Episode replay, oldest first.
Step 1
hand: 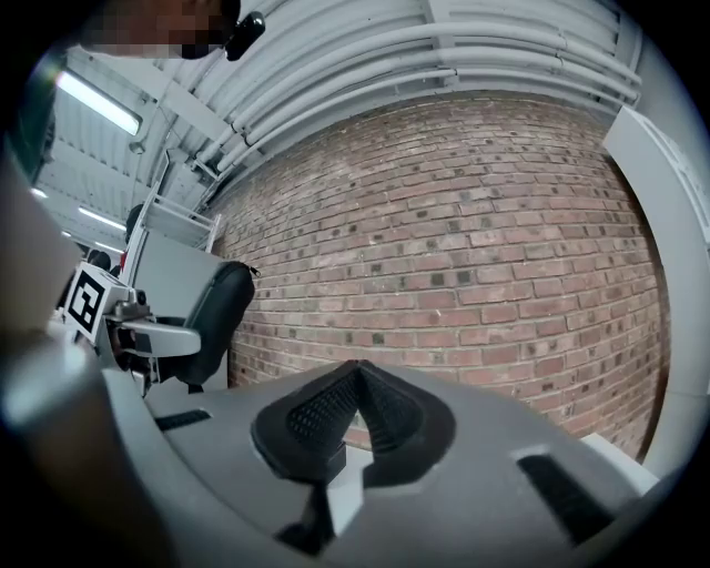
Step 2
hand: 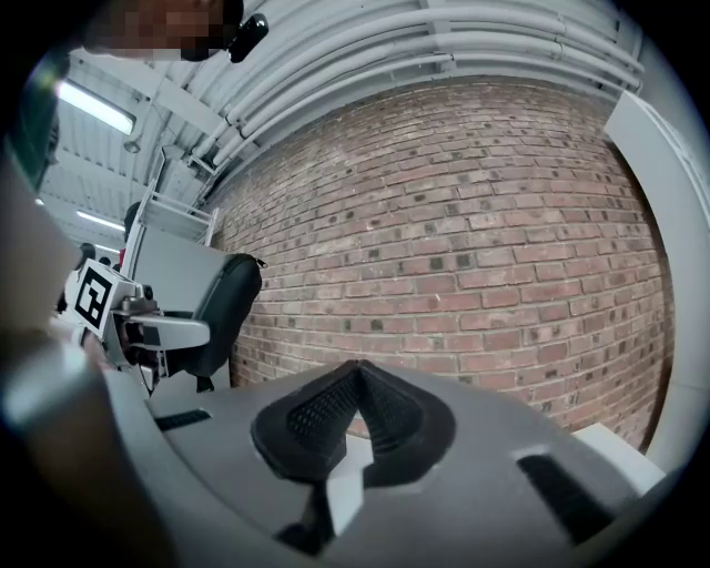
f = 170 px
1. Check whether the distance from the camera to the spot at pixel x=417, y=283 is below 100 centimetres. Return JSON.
{"result": true}
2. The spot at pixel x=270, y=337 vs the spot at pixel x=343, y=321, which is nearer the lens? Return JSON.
{"result": "spot at pixel x=343, y=321"}
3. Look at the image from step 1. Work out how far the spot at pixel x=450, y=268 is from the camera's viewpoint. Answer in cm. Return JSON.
{"result_cm": 48.3}
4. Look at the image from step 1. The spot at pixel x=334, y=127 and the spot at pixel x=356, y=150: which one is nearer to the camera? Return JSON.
{"result": "spot at pixel x=356, y=150"}
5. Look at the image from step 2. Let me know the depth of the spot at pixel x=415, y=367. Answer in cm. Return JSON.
{"result_cm": 44.8}
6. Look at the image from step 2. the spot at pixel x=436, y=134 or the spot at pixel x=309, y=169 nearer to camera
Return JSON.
{"result": "spot at pixel x=436, y=134"}
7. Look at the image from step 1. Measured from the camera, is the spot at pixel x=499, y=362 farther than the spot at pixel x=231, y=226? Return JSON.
{"result": false}
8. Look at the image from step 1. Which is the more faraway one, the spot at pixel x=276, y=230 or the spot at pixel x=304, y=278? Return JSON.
{"result": "spot at pixel x=276, y=230"}
